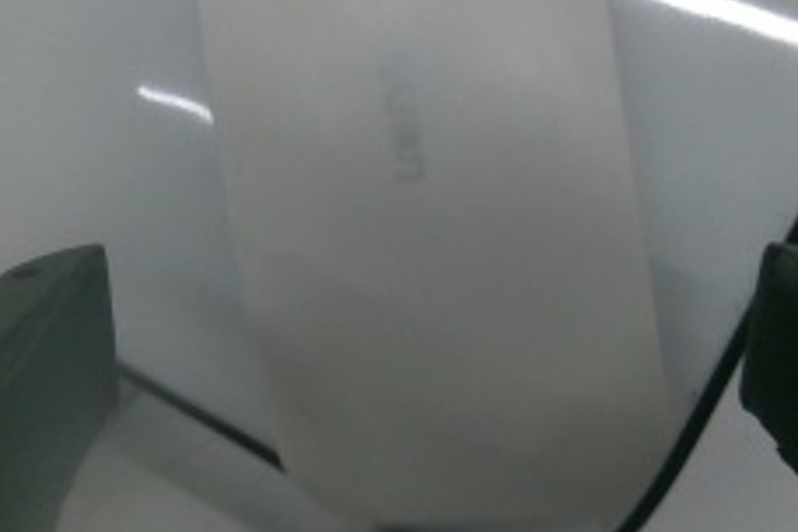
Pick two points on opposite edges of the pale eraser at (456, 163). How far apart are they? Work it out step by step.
Physical size ≈ 6.2 cm
Opposite edges: (229, 201), (629, 135)
Size in pixels = √((629 − 229)² + (201 − 135)²) = 405 px
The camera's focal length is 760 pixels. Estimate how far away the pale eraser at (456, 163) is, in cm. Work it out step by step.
Depth = focal length × physical size / size in pixels = 760 × 6.2 / 405 = 11.6 cm
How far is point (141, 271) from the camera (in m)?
0.15
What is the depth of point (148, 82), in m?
0.15
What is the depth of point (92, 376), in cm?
8.3
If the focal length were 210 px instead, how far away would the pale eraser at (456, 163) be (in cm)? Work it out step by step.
Depth = focal length × physical size / size in pixels = 210 × 6.2 / 405 = 3.2 cm
